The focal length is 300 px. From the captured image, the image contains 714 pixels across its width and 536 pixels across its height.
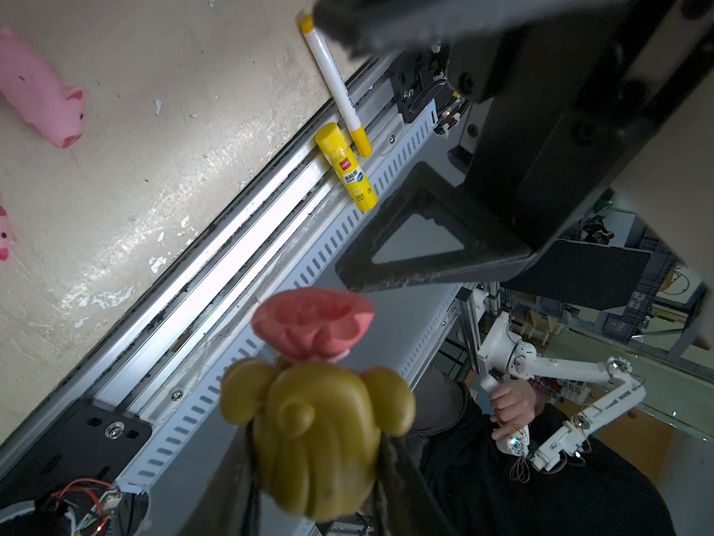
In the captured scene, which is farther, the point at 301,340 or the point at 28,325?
the point at 28,325

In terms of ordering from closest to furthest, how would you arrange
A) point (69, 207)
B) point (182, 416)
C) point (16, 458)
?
point (69, 207) < point (16, 458) < point (182, 416)

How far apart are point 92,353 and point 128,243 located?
88 millimetres

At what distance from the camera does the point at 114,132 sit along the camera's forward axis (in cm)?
17.4

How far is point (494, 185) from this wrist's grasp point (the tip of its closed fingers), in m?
0.12

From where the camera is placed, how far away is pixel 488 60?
0.11 metres

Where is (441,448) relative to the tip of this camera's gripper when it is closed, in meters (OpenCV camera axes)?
(0.225, 0.396, 0.741)

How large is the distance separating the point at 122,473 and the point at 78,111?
10.50 inches

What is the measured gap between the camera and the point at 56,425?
7.79 inches

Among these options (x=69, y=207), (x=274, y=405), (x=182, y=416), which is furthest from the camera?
(x=182, y=416)

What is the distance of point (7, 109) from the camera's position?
136 millimetres

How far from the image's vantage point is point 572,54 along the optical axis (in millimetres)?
100

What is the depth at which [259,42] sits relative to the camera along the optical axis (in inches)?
8.83

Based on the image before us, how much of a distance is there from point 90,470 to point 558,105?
36.1 centimetres

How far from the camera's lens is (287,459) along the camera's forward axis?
6.7 cm

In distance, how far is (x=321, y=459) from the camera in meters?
0.07

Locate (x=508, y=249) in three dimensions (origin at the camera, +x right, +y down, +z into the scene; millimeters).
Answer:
(62, -8, 134)

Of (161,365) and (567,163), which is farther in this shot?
(161,365)

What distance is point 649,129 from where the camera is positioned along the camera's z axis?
9.8 centimetres

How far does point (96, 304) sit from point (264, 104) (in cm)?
19.5

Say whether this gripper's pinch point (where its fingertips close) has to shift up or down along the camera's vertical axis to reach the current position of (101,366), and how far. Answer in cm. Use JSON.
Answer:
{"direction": "down", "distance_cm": 2.3}

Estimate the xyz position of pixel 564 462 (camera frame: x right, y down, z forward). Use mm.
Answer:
(440, 392, 720)

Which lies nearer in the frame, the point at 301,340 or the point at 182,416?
the point at 301,340

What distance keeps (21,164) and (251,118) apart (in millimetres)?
150

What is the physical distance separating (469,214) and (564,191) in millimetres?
36

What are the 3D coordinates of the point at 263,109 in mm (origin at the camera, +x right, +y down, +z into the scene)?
(-81, -126, 245)

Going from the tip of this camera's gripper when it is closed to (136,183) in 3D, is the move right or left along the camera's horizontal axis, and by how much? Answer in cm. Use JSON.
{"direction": "left", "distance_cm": 14.3}
